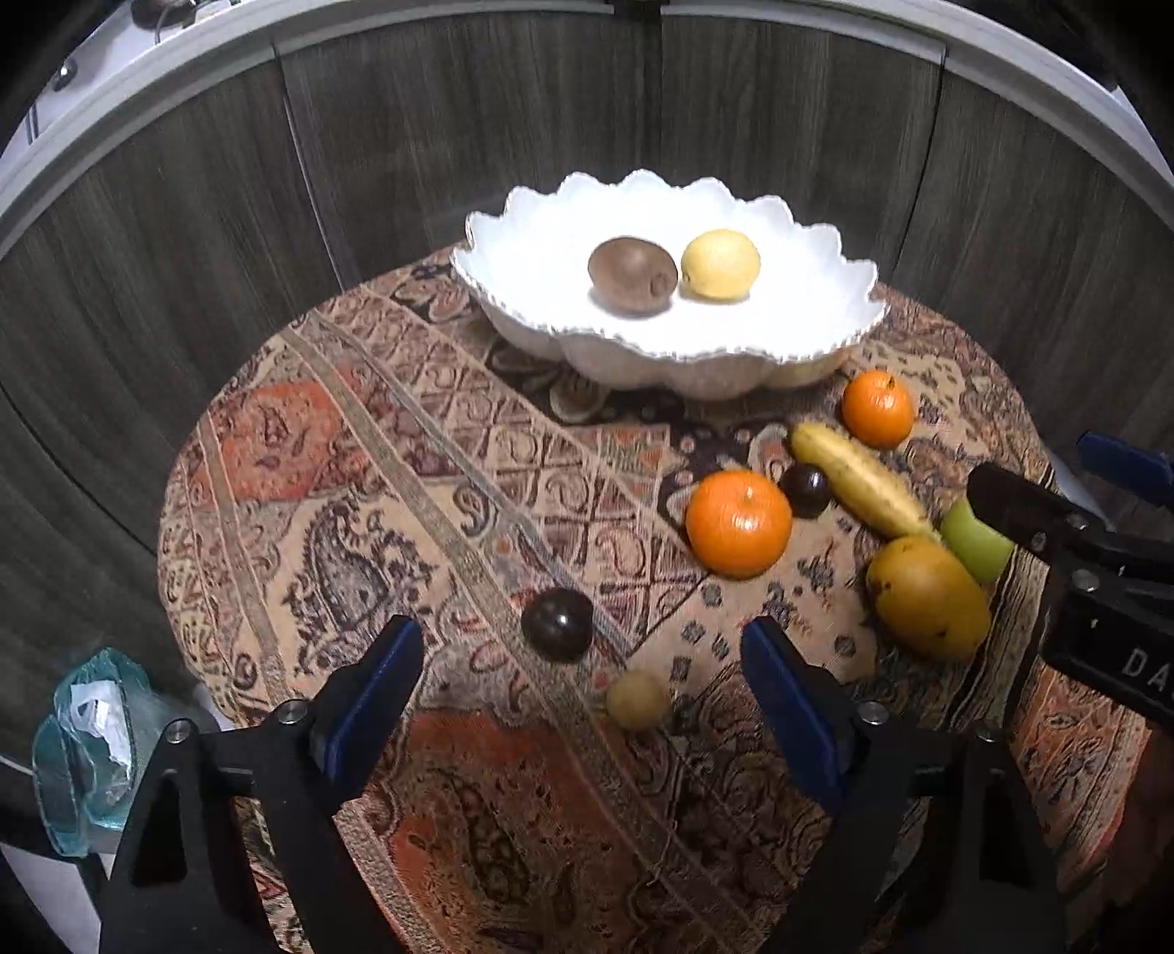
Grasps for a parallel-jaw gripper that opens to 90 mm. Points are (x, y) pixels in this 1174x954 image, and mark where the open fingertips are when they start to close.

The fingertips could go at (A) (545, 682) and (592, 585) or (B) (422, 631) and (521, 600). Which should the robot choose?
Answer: A

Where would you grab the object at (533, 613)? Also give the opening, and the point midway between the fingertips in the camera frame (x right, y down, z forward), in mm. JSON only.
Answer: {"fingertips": [[497, 639], [620, 618]], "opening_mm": 49, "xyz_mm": [-9, 52, 173]}

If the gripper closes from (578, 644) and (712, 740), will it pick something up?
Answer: No

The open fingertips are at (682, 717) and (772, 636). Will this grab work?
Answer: No

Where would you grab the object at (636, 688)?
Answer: [[586, 674], [686, 734]]

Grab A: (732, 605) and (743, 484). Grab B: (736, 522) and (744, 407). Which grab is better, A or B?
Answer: A

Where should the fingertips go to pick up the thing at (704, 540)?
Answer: [[665, 503], [798, 572]]

